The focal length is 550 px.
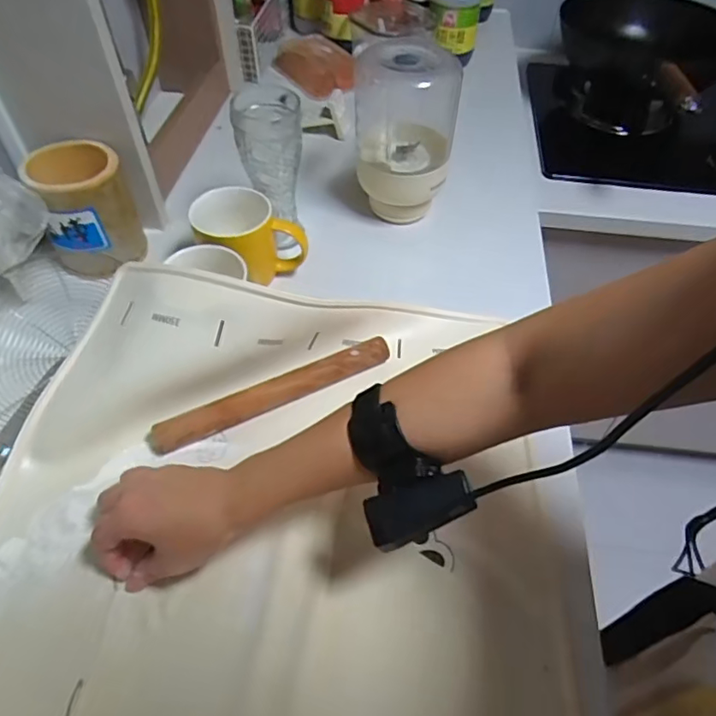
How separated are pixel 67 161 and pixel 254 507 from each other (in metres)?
0.466

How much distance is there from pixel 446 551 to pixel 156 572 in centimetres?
21.7

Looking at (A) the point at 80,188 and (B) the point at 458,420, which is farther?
(A) the point at 80,188

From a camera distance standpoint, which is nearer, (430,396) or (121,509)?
(430,396)

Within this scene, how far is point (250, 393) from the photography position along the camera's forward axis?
51.3 cm

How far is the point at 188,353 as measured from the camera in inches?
19.53

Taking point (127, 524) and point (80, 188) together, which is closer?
point (127, 524)

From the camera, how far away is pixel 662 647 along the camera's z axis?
47.0 cm

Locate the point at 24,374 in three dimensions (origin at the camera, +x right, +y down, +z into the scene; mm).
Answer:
(-310, 14, 536)

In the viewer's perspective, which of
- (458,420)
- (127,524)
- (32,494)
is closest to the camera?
(458,420)

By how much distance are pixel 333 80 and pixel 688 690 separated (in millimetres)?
929

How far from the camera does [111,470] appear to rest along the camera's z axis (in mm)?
493

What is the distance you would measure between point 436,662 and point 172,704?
0.580 ft

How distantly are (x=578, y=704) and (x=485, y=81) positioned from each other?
966mm

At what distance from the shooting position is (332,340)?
55.5cm

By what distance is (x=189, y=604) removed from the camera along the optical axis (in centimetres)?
42.2

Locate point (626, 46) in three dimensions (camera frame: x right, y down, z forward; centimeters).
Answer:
(55.1, -63.8, 106.3)

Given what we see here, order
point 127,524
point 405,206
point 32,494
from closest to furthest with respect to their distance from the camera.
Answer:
point 127,524, point 32,494, point 405,206

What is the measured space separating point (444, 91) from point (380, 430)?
0.402m

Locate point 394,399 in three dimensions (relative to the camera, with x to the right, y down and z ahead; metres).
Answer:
(0.025, 0.027, 0.363)

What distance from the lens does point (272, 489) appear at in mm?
378

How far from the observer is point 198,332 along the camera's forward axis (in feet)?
1.612

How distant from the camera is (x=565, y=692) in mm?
388
